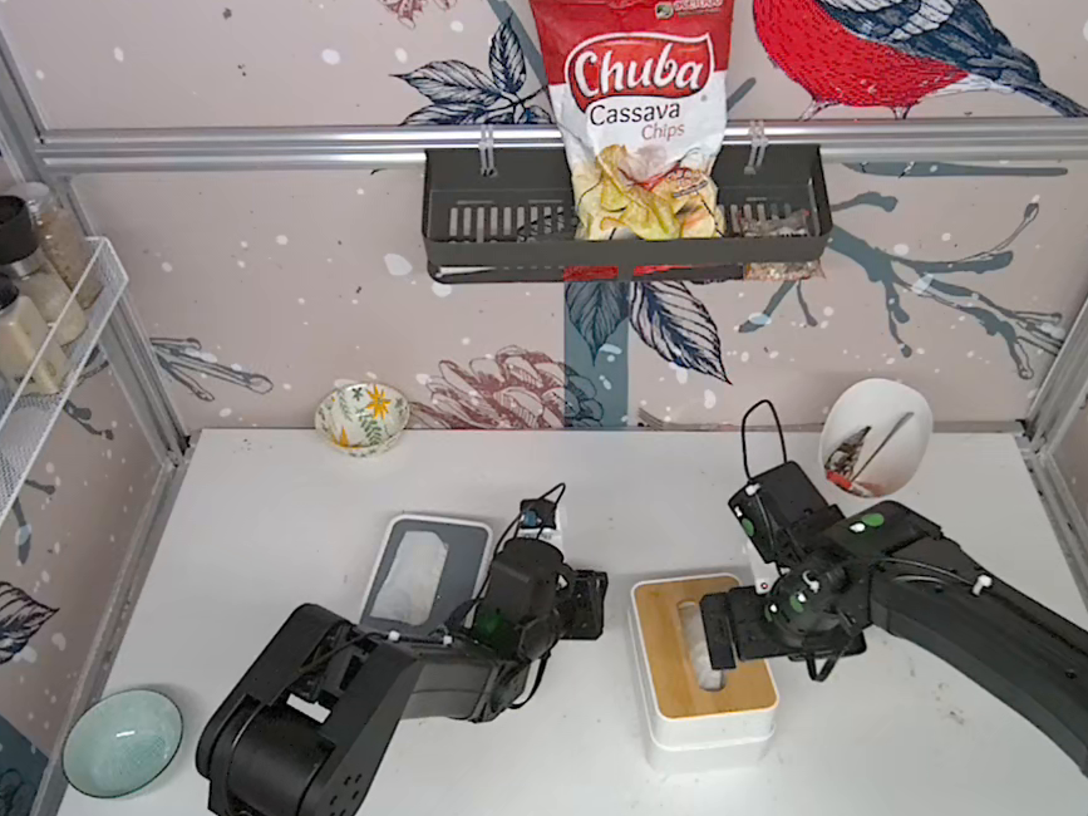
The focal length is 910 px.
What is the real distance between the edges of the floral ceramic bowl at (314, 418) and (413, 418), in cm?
12.9
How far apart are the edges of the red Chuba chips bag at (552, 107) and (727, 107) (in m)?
0.16
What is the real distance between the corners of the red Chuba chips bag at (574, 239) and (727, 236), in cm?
14.9
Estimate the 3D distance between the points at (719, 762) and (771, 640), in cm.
19.9
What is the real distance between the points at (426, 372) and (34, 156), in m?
0.49
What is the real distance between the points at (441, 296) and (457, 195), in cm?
19.3
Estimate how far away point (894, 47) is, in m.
0.91
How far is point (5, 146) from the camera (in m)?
0.91
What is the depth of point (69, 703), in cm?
102.6
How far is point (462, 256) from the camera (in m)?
0.93
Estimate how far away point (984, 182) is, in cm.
103.3
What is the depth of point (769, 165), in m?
0.93
